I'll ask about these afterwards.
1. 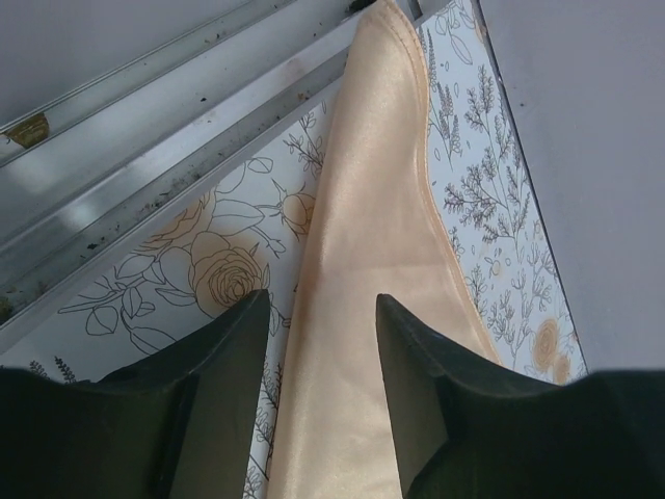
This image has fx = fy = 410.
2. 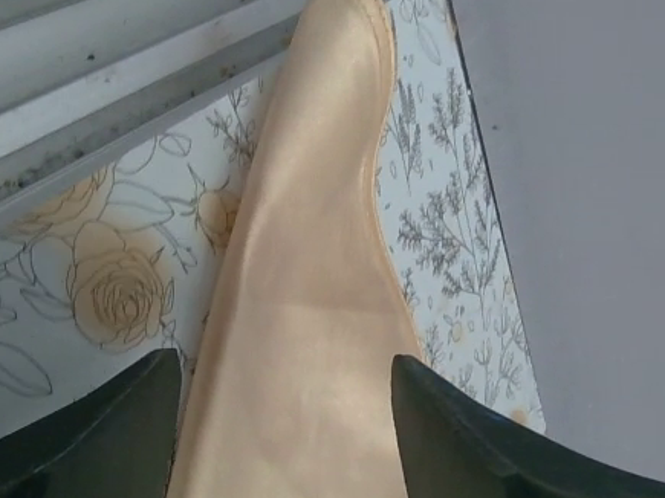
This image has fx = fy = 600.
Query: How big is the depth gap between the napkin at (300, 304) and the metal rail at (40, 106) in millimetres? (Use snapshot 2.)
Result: 46 mm
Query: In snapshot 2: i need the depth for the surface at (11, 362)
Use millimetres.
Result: 128 mm
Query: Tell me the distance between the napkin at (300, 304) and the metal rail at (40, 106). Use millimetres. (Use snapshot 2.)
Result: 97 mm
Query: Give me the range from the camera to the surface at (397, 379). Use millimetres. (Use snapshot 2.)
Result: 136 mm
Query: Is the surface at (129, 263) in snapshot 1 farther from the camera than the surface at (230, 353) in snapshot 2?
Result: no
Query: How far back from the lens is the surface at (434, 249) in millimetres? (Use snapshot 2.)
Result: 262 mm
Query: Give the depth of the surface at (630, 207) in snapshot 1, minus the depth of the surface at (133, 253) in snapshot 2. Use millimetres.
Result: 108 mm
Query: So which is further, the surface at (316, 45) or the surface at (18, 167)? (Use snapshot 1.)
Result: the surface at (316, 45)
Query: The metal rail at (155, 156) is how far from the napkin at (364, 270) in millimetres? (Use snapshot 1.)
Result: 95 mm
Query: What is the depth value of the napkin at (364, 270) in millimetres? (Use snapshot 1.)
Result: 179 mm
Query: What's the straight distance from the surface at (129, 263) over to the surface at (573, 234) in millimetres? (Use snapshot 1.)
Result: 304 mm
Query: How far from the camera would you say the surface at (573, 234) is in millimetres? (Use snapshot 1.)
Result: 302 mm
